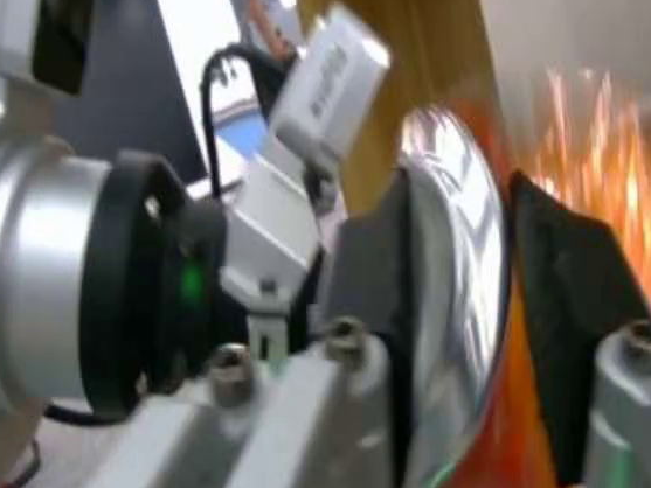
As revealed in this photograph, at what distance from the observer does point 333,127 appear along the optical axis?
17.6 cm

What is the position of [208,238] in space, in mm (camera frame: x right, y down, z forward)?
(-34, -1, 177)

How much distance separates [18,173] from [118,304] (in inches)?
1.63

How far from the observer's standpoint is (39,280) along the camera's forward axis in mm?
170

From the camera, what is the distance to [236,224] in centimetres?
17.1

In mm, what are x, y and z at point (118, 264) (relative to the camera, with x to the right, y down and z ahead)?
(-56, 4, 168)

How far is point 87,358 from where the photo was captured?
168 millimetres

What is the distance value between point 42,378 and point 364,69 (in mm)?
113

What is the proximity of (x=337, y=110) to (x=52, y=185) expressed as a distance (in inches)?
3.31

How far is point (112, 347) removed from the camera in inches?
6.56

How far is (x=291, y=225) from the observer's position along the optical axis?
173 millimetres

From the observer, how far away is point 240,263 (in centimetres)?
17.0

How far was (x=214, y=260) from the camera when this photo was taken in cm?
17.4

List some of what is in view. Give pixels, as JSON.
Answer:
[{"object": "bag", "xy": [466, 266]}]

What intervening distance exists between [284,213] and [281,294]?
0.062ft
